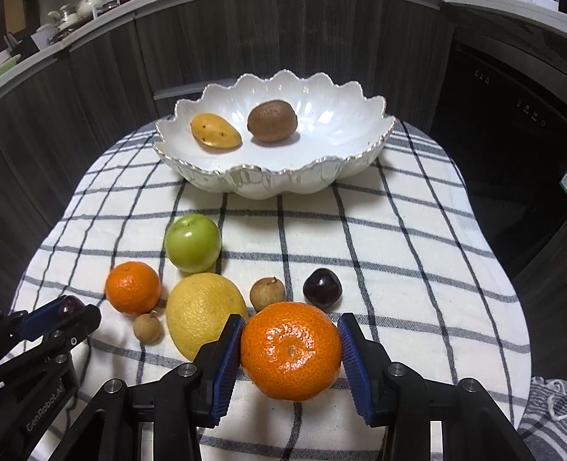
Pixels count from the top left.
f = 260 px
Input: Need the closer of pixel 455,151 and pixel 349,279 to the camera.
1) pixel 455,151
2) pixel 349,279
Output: 2
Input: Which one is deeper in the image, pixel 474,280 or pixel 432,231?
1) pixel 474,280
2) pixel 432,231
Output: 2
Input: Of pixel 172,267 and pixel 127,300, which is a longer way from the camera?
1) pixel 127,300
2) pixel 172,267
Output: 2
